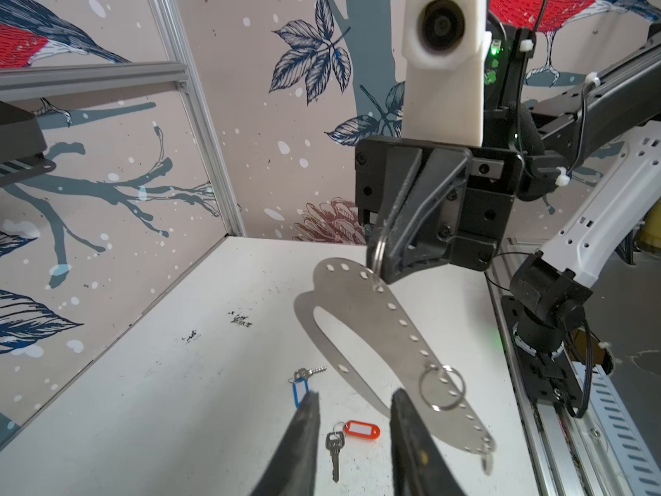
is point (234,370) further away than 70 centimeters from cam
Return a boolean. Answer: False
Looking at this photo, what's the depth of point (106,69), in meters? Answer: 0.532 meters.
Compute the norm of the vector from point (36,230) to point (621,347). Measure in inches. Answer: I'd say 38.2 inches.
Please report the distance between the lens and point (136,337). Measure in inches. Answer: Roughly 23.0 inches from the viewpoint.
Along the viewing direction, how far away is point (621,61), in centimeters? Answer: About 27.2 centimeters from the camera.
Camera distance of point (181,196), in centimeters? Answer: Maybe 75.2 centimeters.
